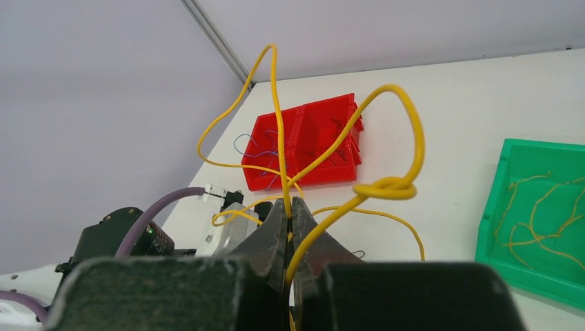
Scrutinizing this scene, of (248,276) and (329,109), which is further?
(329,109)

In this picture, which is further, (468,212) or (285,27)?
(285,27)

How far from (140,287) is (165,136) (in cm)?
85.4

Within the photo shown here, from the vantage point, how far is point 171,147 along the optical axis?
829 mm

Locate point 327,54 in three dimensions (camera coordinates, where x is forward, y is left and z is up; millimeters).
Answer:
(792, -91, 302)

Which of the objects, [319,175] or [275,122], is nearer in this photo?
[319,175]

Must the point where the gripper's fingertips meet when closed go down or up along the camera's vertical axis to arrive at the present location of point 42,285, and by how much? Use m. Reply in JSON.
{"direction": "down", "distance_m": 0.096}

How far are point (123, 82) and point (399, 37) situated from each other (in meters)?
0.656

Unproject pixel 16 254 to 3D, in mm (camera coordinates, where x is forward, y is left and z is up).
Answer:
(582, 546, -169)

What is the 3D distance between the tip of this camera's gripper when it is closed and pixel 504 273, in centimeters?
33.6

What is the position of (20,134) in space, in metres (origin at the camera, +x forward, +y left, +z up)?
(0.573, 0.530, 0.065)

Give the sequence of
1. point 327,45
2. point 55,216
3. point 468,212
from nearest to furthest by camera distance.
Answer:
point 468,212 → point 55,216 → point 327,45

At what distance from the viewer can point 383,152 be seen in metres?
0.582

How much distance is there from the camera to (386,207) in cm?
50.9

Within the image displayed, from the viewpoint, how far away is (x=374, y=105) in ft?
2.199

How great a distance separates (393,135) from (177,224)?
0.552 meters

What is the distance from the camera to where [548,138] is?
45.0 centimetres

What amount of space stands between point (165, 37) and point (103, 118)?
0.277 m

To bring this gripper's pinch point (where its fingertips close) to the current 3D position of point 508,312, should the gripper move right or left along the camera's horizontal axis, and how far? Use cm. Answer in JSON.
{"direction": "right", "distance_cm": 2.3}

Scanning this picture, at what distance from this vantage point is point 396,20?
0.640 m

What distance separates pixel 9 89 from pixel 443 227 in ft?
2.642

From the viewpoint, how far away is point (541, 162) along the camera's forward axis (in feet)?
1.279

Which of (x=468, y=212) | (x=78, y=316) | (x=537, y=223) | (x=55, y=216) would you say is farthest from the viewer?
(x=55, y=216)

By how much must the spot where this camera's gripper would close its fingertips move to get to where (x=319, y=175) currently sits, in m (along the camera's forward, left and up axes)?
(0.420, -0.052, 0.004)

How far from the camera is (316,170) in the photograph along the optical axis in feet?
1.865

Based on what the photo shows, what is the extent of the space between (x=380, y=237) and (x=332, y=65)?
51.5cm

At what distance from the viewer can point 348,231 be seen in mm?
515
